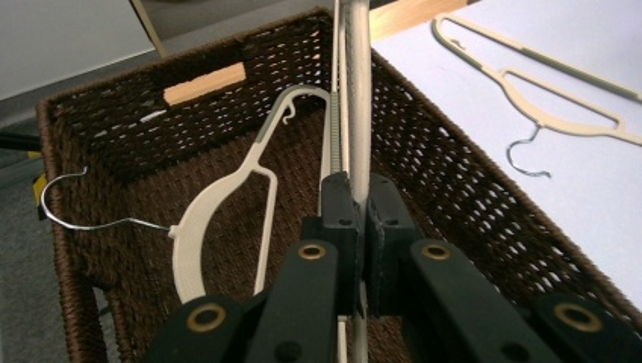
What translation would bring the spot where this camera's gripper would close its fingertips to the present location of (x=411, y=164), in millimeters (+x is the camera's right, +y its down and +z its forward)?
(74, -22, 190)

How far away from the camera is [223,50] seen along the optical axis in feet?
0.951

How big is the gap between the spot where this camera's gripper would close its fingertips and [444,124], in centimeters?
15.4

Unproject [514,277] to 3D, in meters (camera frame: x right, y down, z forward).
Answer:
(0.141, 0.070, 0.236)

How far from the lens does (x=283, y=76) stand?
35.0 centimetres

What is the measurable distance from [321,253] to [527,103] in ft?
1.433

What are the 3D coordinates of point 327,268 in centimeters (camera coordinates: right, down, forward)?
(0.2, 1.8, 6.6)

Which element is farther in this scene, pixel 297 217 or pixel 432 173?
pixel 297 217

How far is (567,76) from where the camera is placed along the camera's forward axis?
43.5 cm

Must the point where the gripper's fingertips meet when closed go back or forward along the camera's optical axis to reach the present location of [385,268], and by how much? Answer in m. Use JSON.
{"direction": "back", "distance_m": 0.034}

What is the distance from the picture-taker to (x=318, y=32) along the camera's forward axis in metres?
0.331

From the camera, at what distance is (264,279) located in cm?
28.5

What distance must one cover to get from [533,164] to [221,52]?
1.133 ft

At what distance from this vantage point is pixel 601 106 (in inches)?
15.96

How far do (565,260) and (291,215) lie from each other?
0.214m

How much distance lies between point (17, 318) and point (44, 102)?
875 millimetres

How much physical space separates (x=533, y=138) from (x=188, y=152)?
0.392 m

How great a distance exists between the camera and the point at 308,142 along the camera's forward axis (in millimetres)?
366

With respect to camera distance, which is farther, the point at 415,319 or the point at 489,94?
the point at 489,94

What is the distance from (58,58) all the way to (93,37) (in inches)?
5.24

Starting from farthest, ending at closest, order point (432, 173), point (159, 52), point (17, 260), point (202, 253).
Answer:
point (159, 52) > point (17, 260) > point (202, 253) > point (432, 173)

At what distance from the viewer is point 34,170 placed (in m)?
1.049

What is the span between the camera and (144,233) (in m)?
0.308

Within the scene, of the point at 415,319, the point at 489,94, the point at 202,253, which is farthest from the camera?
the point at 489,94

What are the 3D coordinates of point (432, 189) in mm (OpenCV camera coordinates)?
(98, 8, 287)

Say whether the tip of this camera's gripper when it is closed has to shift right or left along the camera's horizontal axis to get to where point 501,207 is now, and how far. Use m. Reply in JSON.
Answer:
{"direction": "right", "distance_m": 0.110}

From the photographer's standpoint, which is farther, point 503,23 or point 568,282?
point 503,23
